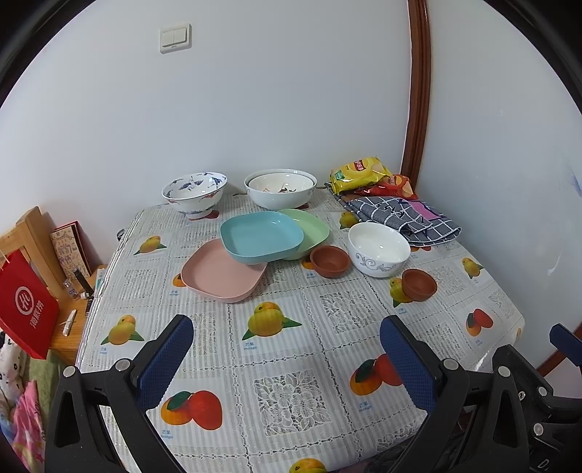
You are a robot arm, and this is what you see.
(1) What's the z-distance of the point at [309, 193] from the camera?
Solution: 54.6 centimetres.
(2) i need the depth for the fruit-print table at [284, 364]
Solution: 27.0 centimetres.
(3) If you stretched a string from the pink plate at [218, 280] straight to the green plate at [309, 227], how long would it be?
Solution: 23.2 centimetres.
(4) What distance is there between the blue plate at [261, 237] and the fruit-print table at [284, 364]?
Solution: 24.2 centimetres.
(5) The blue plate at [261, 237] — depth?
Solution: 42.8 centimetres.
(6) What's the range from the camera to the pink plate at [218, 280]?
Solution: 38.0 centimetres.
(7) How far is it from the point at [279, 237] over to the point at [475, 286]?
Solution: 45.3 centimetres.
